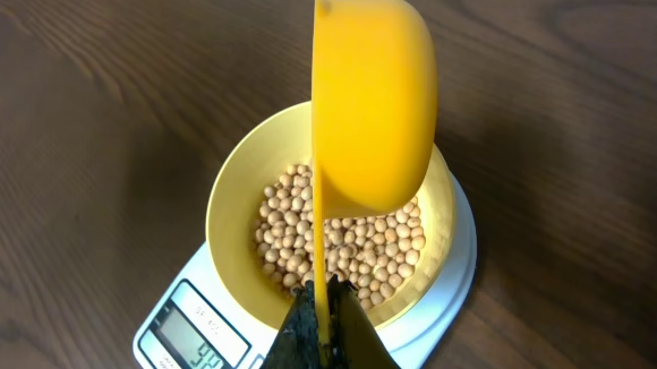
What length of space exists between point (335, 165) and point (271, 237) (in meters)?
0.12

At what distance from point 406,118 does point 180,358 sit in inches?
8.44

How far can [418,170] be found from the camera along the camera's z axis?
10.0 cm

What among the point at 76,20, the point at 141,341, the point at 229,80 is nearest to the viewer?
the point at 141,341

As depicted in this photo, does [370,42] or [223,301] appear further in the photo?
[223,301]

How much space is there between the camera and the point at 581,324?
20.3 cm

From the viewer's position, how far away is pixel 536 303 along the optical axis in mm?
211

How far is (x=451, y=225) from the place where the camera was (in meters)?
0.15

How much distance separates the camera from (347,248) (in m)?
0.20

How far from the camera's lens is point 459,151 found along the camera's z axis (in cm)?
25.9

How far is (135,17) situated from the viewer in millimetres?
410

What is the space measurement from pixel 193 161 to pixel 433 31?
22.8 cm

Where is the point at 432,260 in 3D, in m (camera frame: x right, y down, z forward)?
(0.046, 0.034, 0.167)

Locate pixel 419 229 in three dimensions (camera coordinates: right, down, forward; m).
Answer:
(0.048, 0.024, 0.197)

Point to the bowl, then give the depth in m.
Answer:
[232, 199], 0.196 m

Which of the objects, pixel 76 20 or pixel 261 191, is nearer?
pixel 261 191

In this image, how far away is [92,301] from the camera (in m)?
0.28

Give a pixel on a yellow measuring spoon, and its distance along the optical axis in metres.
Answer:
(374, 97), 0.092 metres

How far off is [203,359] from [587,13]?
36.3cm

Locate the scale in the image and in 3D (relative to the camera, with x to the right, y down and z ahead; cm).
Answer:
(176, 341), at (-9.8, 10.1, 23.0)
